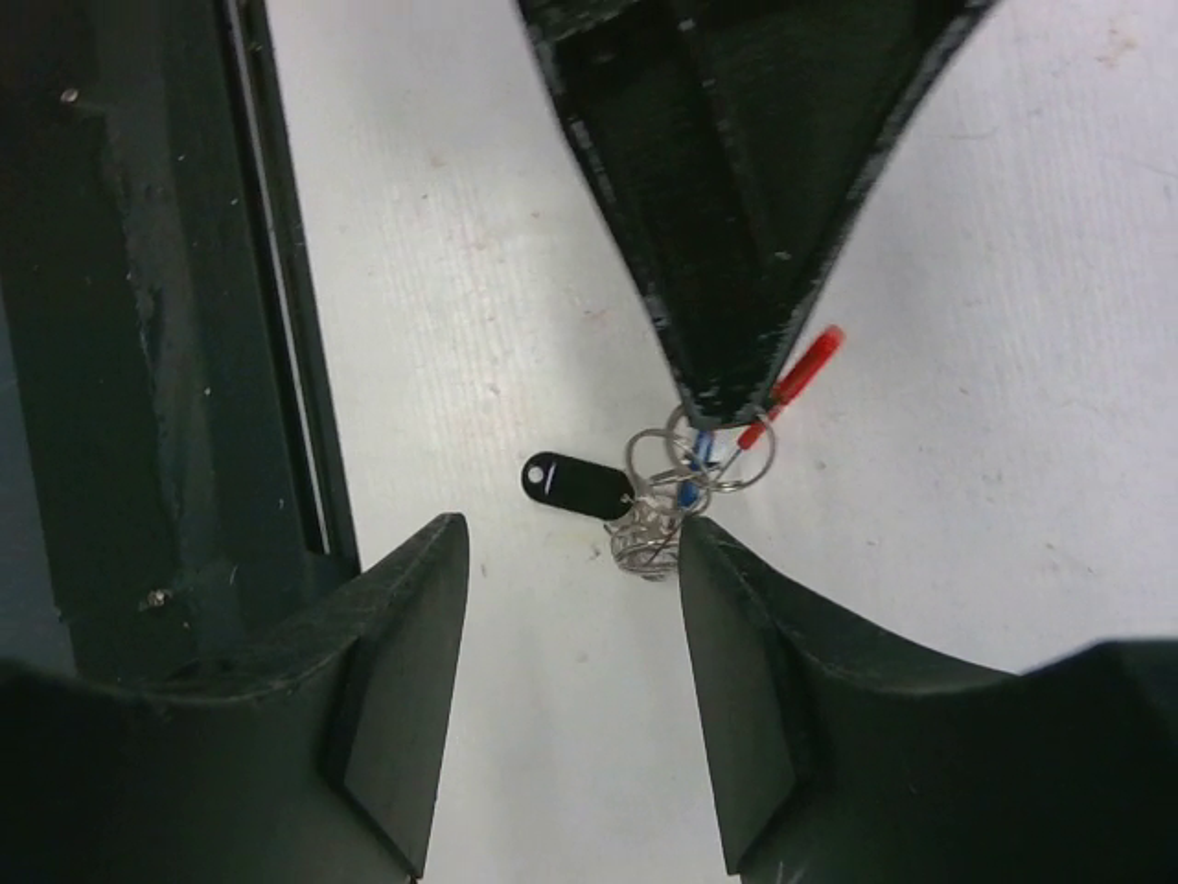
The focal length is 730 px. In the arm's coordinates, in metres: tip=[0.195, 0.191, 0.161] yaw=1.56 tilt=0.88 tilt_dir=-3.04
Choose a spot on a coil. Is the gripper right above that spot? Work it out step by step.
Coil: at (648, 535)
Where the gripper would land: (626, 485)
Error right in the image ≈ 0.009 m
Error up in the image ≈ -0.021 m
Image right, in the arm's axes = (cos(yaw), sin(yaw)) = (cos(1.56), sin(1.56)) = (0.011, 1.000)
Image up, in the arm's axes = (-sin(yaw), cos(yaw)) = (-1.000, 0.011)
Move = error right × image right + error up × image up = 0.009 × (0.011, 1.000) + (-0.021) × (-1.000, 0.011) = (0.021, 0.009) m
Target = tip + move = (0.195, 0.191) + (0.021, 0.009) = (0.216, 0.200) m
Distance to move = √(0.021² + 0.009²) = 0.023 m
Lined up (within 0.02 m)? 0.023 ≥ 0.02, so no
